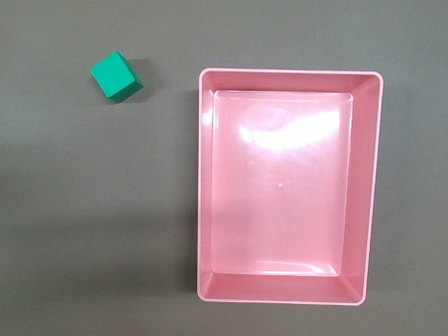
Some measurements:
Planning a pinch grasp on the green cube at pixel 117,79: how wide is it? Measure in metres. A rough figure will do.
Somewhere near 0.05 m.
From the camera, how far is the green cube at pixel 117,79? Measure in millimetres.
I'd say 542 mm.
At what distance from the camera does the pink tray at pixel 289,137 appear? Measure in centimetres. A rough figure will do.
I'd estimate 59 cm.
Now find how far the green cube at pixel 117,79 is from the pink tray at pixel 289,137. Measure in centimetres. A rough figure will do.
Looks like 27 cm.
